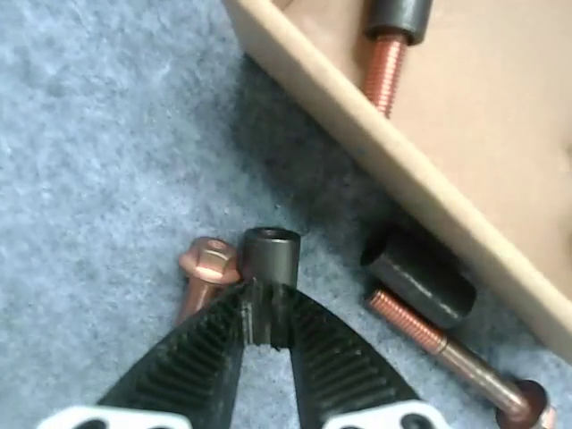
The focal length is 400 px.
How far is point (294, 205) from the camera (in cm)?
13.2
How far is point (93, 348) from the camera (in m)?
0.139
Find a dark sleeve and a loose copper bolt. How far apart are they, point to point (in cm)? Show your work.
Dark sleeve: pixel (271, 255), depth: about 11.4 cm
Loose copper bolt: pixel (209, 262), depth: about 12.3 cm
Difference across the image: about 2.0 cm
Depth difference = 12.3 - 11.4 = 0.9 cm
Straight-line distance = sqrt(difference across the image^2 + depth difference^2) = sqrt(2.0^2 + 0.9^2) = 2.2 cm
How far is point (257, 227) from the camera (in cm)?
13.3
